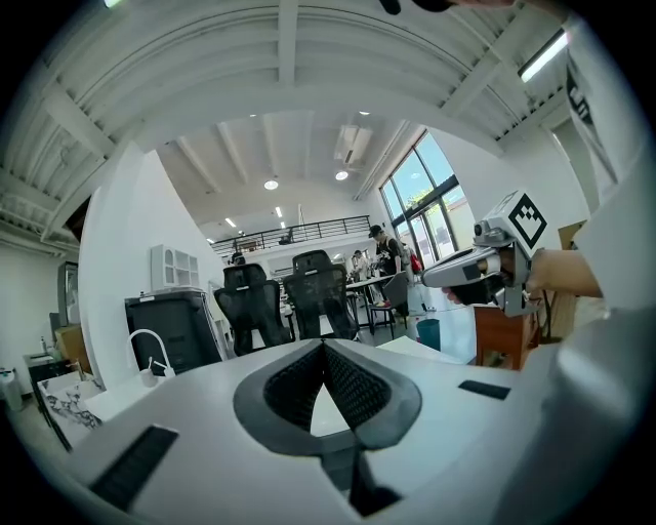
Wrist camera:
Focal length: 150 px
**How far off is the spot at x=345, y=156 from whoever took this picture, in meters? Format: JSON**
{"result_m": 4.833}

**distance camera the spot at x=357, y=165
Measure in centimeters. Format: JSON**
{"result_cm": 570.4}

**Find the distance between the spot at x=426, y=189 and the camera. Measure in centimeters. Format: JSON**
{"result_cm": 419.5}

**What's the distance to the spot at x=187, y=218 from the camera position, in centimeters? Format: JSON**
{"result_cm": 248.6}

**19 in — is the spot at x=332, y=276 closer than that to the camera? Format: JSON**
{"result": false}

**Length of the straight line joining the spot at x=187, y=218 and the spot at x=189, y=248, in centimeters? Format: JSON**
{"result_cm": 68.7}

